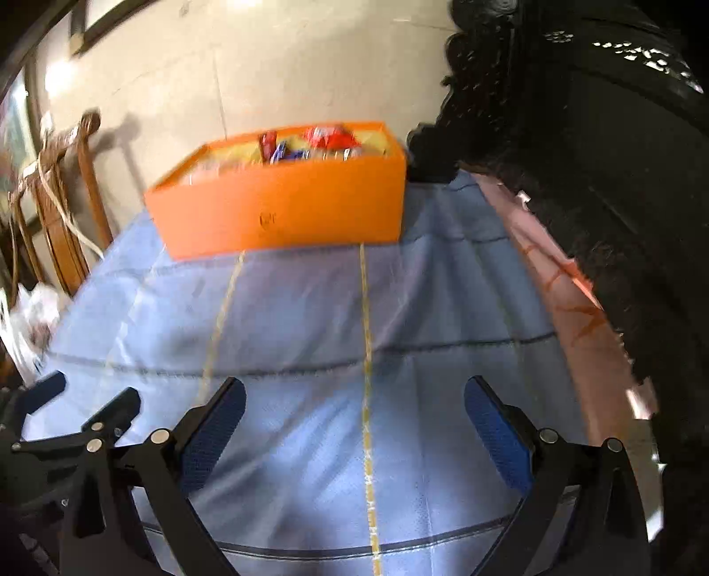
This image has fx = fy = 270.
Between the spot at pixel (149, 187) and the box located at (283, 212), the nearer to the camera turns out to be the box located at (283, 212).
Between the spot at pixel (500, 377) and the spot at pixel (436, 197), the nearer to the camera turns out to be the spot at pixel (500, 377).
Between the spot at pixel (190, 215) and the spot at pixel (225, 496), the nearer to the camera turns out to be the spot at pixel (225, 496).
